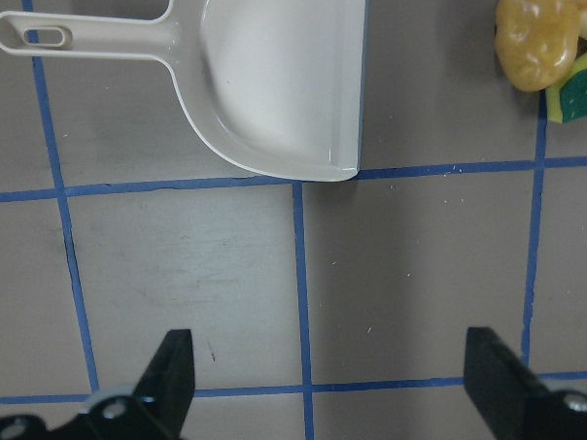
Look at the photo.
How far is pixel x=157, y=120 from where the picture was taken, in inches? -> Its depth is about 17.5 inches.
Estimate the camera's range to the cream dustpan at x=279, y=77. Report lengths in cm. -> Maybe 42.9 centimeters.
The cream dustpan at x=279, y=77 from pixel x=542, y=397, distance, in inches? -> Roughly 14.9 inches in a straight line.
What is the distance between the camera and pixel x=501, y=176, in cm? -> 44.9 centimeters.
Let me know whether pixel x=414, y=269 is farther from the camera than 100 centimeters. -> No.
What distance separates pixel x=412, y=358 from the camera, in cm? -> Roughly 49.9 centimeters from the viewpoint.
